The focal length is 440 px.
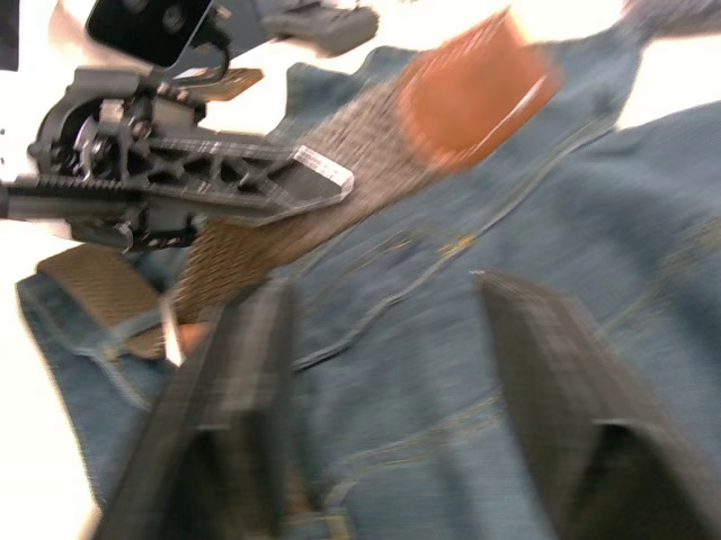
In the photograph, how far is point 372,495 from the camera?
15.9 centimetres

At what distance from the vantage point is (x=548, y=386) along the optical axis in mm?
66

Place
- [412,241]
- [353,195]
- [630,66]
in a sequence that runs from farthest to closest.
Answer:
[630,66], [412,241], [353,195]

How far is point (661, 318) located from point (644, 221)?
0.170 feet

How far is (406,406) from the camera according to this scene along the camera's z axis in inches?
7.30

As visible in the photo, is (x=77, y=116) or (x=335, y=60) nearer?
(x=77, y=116)

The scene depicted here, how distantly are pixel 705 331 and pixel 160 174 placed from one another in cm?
20.7

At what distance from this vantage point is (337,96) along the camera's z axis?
422 mm

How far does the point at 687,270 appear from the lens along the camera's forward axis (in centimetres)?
18.2

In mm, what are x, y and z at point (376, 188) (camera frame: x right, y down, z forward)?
(5, -23, 134)

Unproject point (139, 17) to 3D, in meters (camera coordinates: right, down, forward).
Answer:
(-0.081, -0.090, 0.158)

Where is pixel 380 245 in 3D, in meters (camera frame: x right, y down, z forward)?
(0.012, -0.012, 0.269)

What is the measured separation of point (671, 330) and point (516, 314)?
135mm

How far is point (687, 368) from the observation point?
16.1 centimetres

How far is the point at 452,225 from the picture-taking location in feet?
0.85

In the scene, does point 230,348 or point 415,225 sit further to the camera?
point 415,225

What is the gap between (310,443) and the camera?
0.591ft

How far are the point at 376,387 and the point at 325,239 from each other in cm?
8.4

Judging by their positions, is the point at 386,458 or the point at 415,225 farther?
the point at 415,225

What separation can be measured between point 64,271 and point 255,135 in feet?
0.59

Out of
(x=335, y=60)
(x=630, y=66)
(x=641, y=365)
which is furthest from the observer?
(x=335, y=60)

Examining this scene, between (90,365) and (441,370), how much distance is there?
0.632ft

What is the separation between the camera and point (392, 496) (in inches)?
6.22
